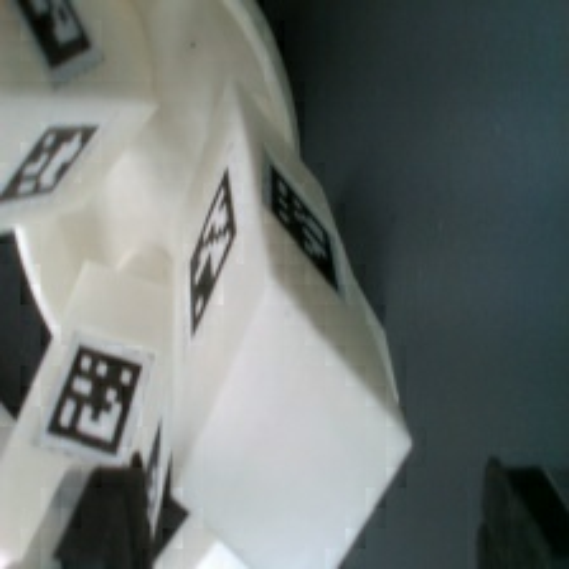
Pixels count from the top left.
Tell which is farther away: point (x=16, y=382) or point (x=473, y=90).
point (x=16, y=382)
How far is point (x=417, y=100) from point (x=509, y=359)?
8.1 centimetres
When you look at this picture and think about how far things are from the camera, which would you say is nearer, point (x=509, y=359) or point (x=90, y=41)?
point (x=90, y=41)
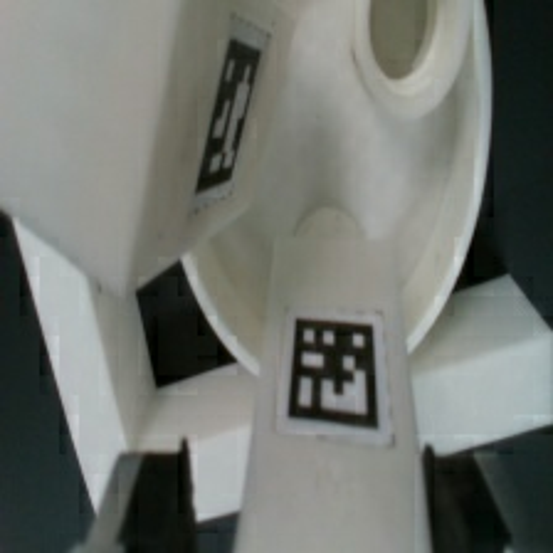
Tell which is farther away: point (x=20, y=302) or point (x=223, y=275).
point (x=20, y=302)
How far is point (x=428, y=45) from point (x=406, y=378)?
6.4 centimetres
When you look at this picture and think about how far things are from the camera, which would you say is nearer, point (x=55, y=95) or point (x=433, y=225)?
point (x=55, y=95)
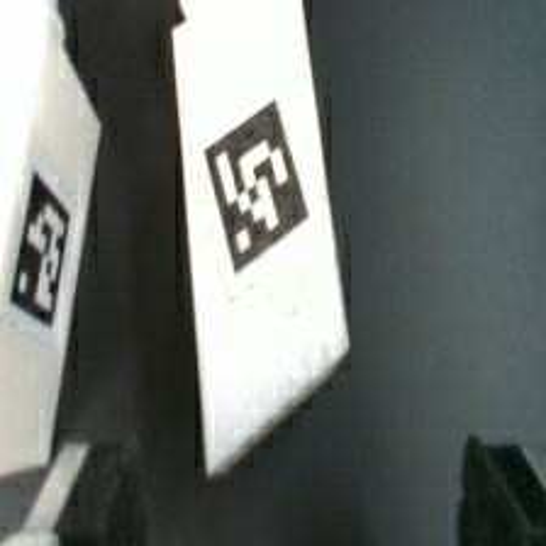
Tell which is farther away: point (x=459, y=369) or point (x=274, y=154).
point (x=459, y=369)
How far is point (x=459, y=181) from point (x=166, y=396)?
10.6 centimetres
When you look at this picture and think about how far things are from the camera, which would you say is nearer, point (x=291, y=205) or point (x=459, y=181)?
point (x=291, y=205)
